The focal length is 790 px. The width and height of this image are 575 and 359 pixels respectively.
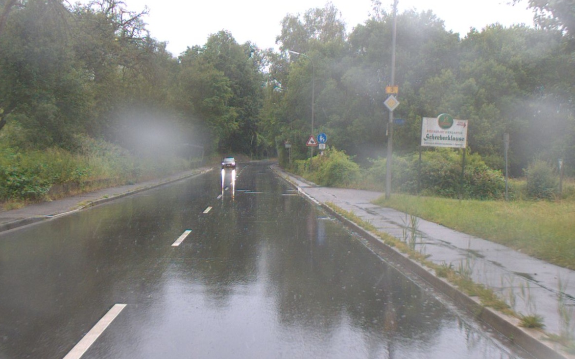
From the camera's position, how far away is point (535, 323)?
23.1 ft

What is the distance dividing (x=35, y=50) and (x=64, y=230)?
26.0ft

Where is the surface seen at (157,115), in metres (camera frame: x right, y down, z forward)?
(-9.19, -4.32, 55.62)

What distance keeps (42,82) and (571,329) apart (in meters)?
29.7

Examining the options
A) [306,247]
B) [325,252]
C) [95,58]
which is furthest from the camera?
[306,247]

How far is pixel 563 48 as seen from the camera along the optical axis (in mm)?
11182

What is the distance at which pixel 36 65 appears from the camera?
32171 millimetres

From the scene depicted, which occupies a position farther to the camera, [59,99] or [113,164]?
[113,164]

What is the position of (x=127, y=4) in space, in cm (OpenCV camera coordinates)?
(-1033, -1082, 5062)

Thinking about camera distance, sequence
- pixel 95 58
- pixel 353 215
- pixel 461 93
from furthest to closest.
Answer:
pixel 461 93 → pixel 95 58 → pixel 353 215

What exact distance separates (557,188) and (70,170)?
23.0 meters

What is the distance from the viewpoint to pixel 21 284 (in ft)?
105

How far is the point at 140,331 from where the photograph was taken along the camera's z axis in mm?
6957

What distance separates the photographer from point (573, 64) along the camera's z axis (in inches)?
454

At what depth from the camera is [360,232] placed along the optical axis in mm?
17482

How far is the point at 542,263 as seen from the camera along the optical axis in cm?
1078

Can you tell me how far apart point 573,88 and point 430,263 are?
3271 mm

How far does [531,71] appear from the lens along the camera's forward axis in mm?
69150

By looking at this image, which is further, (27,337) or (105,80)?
(105,80)

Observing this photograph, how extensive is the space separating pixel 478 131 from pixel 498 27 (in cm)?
1460

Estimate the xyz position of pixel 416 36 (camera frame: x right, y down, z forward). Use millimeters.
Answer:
(11176, -11823, 68689)

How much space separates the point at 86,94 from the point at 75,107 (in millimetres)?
975
